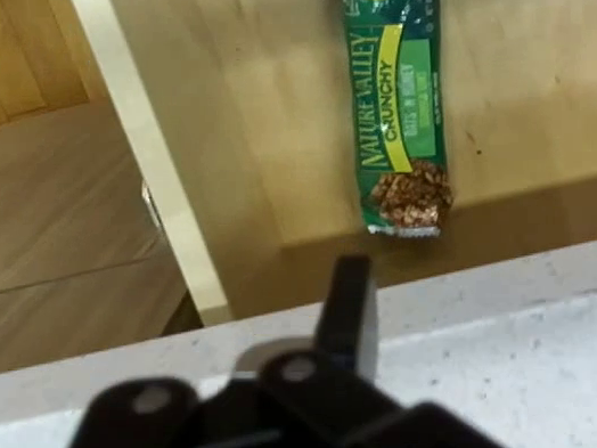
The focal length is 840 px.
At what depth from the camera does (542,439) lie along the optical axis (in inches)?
10.20

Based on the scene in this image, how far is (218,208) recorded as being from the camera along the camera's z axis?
1.157 ft

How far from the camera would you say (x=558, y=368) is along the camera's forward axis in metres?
0.25

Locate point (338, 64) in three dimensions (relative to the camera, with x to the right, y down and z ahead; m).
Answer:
(0.019, -0.072, 0.379)

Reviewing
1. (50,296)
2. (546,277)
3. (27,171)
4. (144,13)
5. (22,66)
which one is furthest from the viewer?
(22,66)

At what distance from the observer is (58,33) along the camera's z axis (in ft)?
3.69

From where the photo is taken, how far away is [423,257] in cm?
39.4

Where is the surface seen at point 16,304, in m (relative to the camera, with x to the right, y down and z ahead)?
(-0.142, 0.041, 0.464)

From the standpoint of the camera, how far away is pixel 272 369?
118mm

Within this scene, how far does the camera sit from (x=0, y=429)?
279mm

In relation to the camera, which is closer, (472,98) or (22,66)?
(472,98)

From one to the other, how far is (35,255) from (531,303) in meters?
0.37

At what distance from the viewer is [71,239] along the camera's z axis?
0.55m

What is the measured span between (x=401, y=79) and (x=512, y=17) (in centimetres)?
5.8

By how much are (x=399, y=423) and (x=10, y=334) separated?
1.193ft

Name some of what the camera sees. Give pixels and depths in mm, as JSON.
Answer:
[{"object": "green granola bar wrapper", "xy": [403, 94], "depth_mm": 357}]

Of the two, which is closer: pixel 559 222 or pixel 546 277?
pixel 546 277

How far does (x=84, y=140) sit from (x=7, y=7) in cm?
38.3
